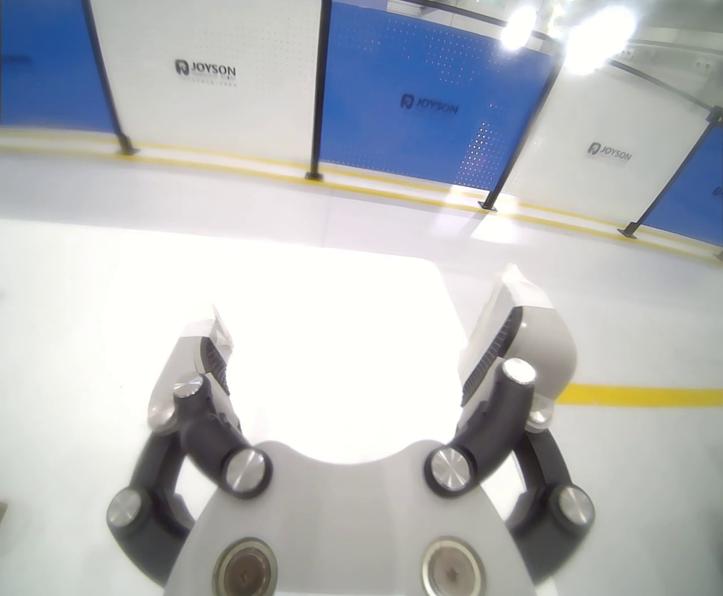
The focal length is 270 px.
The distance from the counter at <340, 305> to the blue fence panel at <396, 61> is 1.87 m.
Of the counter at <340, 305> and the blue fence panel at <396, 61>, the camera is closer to the counter.
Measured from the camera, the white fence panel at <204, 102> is 1.73 m away.
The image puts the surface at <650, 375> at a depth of 1.22 m.
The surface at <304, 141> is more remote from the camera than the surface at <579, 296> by 0.35 m.
